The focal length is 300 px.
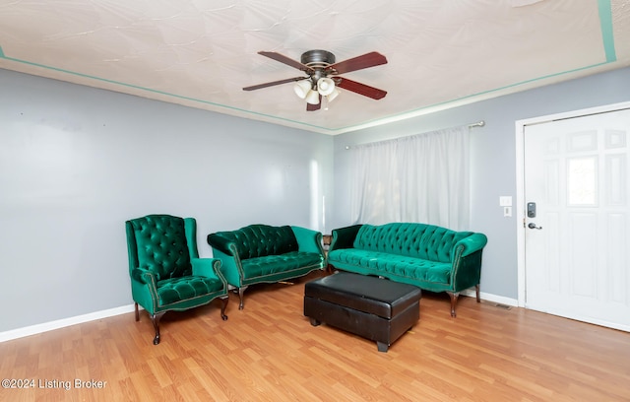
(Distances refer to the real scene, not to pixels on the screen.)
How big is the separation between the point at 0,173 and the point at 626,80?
5.99 meters

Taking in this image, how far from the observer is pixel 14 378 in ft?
7.31

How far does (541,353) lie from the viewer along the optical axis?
251 centimetres

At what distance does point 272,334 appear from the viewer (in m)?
2.91

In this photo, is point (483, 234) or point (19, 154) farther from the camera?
point (483, 234)

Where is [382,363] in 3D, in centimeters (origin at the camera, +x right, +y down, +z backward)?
(53, 128, -238)

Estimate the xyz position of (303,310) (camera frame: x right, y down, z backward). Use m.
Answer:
(-0.12, 1.20, -3.30)

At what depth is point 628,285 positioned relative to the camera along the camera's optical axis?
2.91m

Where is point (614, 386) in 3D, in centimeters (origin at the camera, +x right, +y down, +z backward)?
(205, 127, -206)

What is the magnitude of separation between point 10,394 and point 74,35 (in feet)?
8.44

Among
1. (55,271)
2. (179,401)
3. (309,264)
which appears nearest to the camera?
(179,401)

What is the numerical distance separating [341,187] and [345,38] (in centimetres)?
359

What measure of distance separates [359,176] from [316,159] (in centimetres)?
89

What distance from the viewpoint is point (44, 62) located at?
8.89ft

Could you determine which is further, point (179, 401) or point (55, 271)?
point (55, 271)

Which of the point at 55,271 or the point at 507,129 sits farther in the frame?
the point at 507,129

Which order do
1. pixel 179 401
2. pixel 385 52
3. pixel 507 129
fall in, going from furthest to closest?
1. pixel 507 129
2. pixel 385 52
3. pixel 179 401

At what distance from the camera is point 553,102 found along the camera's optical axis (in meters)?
3.30

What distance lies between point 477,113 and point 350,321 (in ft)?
10.1

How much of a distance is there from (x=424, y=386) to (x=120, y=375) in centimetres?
220

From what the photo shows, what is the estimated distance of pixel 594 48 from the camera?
2.53 metres

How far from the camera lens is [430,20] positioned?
211 centimetres

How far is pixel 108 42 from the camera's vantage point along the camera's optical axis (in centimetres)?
237
